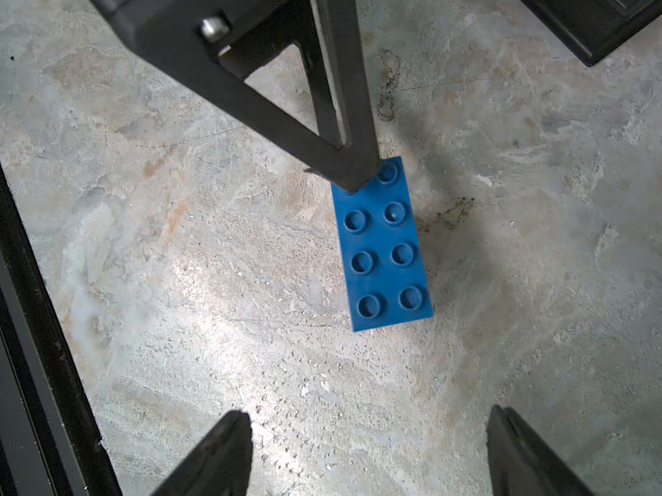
**Question:** What's the distance to the surface at (267, 340) from the camera position?
(A) 22 centimetres (B) 40 centimetres (C) 13 centimetres (D) 7 centimetres
**Answer:** A

**Question:** Can you tell how far the surface at (196, 493) is from the camera?
(A) 2 centimetres (B) 3 centimetres (C) 5 centimetres (D) 8 centimetres
**Answer:** D

**Question:** Tell me the distance from the camera to the surface at (460, 453).
(A) 9 centimetres (B) 20 centimetres
**Answer:** B

**Question:** Distance between the surface at (460, 453) and the surface at (267, 340) please
(A) 8 centimetres (B) 21 centimetres (C) 5 centimetres (D) 13 centimetres
**Answer:** D

**Question:** Estimate how far the surface at (661, 440) lies from the surface at (196, 493) in the physical scene.
(A) 35 centimetres (B) 52 centimetres (C) 78 centimetres (D) 24 centimetres
**Answer:** D

